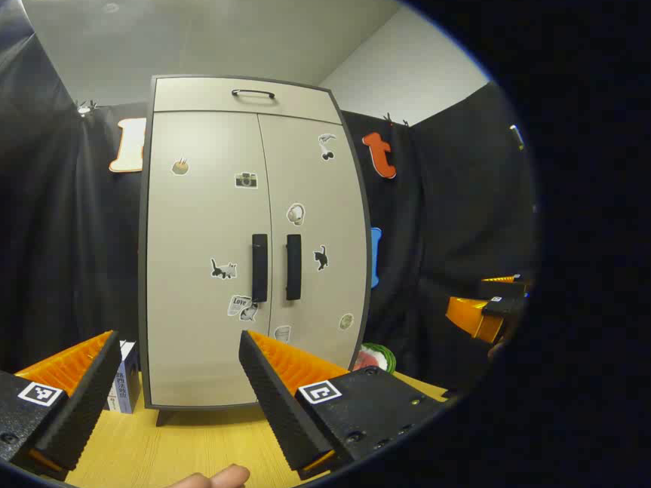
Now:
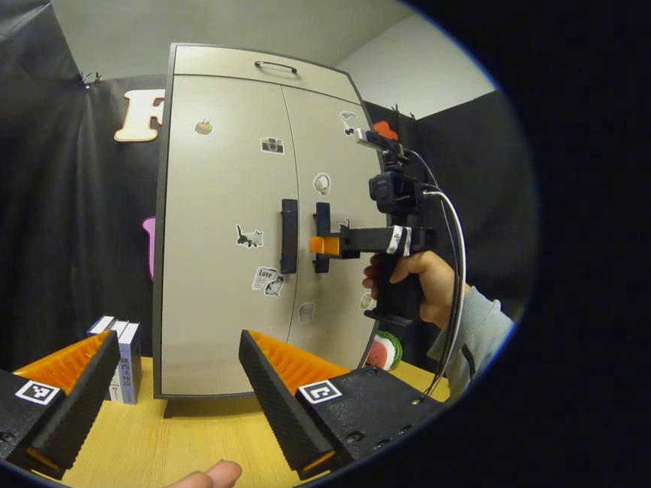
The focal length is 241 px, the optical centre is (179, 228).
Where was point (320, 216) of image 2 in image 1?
[291, 247]
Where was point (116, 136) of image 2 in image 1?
[111, 166]
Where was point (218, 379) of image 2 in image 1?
[202, 393]
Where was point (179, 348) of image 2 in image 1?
[164, 366]
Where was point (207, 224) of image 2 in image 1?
[183, 258]
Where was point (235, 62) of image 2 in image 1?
[213, 94]
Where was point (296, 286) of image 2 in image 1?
[270, 312]
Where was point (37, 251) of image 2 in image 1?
[41, 277]
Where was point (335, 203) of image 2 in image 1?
[306, 233]
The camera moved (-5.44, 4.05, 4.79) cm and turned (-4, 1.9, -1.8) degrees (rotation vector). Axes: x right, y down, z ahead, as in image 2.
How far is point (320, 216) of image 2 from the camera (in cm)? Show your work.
In image 1: (291, 247)
Lens distortion: too large to triangulate
Estimated depth: about 37.6 cm
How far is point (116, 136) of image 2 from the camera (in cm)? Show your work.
In image 1: (111, 166)
Lens distortion: too large to triangulate
Estimated depth: about 84.8 cm
